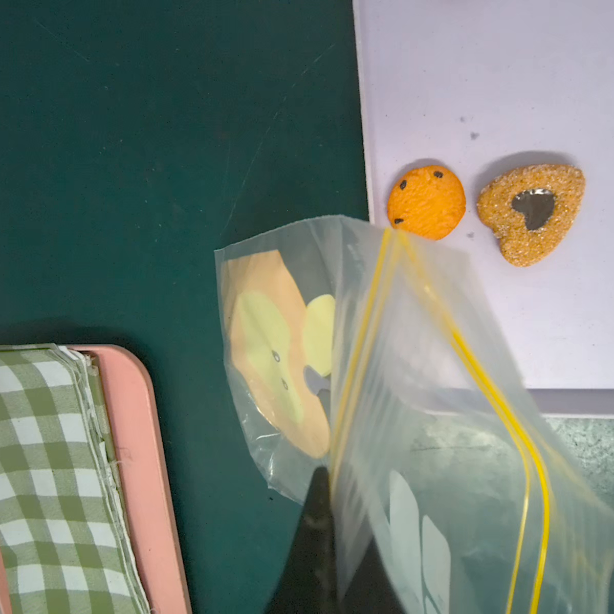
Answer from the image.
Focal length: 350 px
<question>If a robot misplaced the brown heart onto the orange round's location, which direction in the image fixes it, right or left?</question>
<answer>Right</answer>
<question>Going sideways from the left border of the picture to the orange round, would the path cross the brown heart's horizontal position?</question>
<answer>No</answer>
